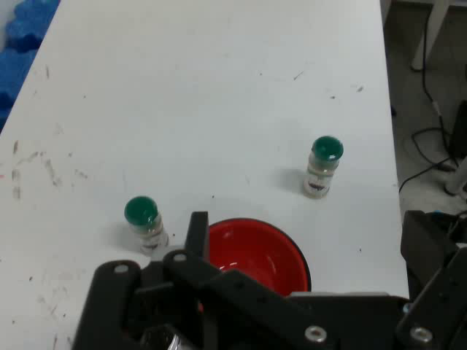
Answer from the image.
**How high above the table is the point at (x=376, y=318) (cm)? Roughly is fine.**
The point at (x=376, y=318) is 44cm above the table.

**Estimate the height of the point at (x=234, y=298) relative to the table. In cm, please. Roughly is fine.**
The point at (x=234, y=298) is 44cm above the table.

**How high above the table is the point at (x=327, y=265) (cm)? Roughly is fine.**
The point at (x=327, y=265) is 0cm above the table.

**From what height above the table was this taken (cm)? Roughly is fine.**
The camera is 55cm above the table.

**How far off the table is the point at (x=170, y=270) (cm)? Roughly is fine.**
Measured up from the table, the point at (x=170, y=270) is at 42cm.

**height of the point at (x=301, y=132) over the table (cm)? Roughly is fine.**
Measured up from the table, the point at (x=301, y=132) is at 0cm.

